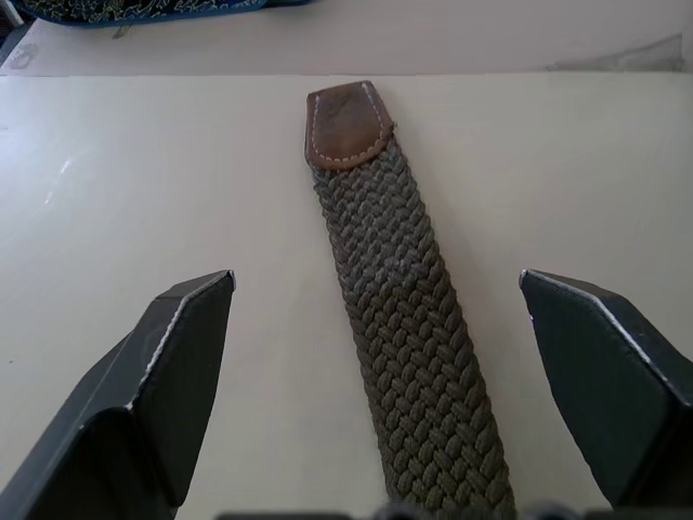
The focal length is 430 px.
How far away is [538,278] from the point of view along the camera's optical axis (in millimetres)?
94

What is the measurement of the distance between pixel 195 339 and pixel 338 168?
3.82 inches

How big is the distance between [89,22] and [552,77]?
0.270 m

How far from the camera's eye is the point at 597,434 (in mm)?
73

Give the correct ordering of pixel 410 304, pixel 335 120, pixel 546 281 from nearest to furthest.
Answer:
pixel 546 281 < pixel 410 304 < pixel 335 120

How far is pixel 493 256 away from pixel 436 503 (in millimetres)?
70

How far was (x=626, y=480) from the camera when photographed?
6.5 centimetres

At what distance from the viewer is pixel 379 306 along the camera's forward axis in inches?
4.94

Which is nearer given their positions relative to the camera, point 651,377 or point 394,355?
point 651,377

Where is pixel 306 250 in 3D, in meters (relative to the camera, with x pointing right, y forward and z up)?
(-0.013, 0.156, 0.001)

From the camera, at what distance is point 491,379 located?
0.375 ft

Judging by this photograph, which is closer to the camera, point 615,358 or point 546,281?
point 615,358

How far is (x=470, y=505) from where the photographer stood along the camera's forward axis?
94mm

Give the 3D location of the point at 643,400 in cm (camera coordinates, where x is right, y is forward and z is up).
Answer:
(4.5, 6.2, -2.2)

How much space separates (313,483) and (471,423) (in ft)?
0.160

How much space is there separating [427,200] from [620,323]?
0.086 meters

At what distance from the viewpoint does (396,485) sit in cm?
10.2

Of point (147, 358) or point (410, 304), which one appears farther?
point (410, 304)

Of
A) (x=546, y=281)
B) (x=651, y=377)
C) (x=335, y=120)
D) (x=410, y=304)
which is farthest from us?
(x=335, y=120)

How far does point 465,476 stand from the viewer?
0.097m

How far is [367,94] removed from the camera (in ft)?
0.558

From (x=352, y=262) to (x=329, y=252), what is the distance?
0.063 feet

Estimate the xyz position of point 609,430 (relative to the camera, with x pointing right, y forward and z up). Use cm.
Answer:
(4.5, 7.0, -2.9)
